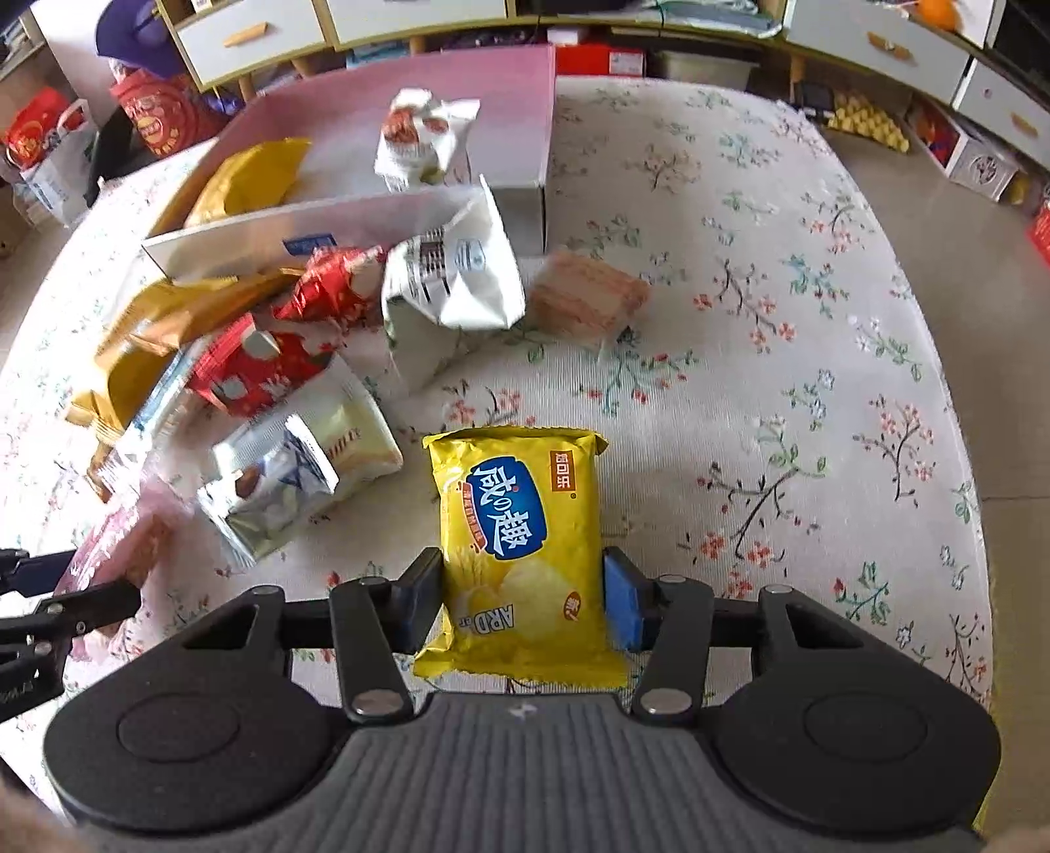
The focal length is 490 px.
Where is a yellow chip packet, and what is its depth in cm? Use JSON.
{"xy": [523, 611], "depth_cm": 12.6}
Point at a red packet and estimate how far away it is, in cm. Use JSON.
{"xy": [260, 359], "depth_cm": 17.3}
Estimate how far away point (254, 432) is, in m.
0.186
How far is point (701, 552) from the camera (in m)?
0.174
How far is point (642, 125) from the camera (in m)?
0.289
